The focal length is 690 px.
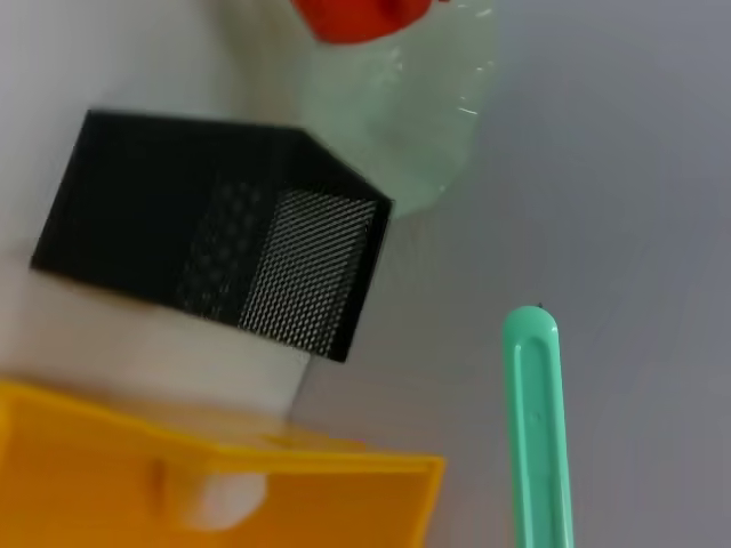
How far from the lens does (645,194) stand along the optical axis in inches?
16.13

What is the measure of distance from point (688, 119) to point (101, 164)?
32.8 centimetres

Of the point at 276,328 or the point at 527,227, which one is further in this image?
the point at 527,227

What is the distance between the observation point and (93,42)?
0.934 feet

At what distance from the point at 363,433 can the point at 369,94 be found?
216 millimetres

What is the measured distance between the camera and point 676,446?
36.0 cm

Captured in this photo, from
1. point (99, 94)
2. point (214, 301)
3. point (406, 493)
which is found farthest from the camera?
point (406, 493)

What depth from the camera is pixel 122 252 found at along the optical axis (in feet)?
0.858

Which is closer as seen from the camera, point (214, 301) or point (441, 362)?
point (214, 301)

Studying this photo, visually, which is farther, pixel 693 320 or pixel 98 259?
pixel 693 320

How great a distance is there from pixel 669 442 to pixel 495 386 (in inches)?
3.84

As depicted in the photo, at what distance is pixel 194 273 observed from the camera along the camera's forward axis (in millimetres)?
242

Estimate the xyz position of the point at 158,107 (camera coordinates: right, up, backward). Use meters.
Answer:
(-0.098, 0.076, -0.317)

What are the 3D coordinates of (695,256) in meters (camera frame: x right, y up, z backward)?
(0.178, 0.011, -0.387)

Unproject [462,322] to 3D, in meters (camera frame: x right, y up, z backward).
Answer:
(0.056, -0.030, -0.435)

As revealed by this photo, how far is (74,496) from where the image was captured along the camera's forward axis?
316 millimetres

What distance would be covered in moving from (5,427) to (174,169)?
10.5cm

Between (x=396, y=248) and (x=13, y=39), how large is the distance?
27.2 centimetres

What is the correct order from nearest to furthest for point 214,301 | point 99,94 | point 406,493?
point 214,301
point 99,94
point 406,493

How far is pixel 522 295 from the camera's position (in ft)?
1.388

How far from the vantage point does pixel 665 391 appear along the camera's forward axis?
37.1 centimetres

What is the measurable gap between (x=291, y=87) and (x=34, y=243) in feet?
0.548

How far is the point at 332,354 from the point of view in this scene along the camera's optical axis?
28.7 cm
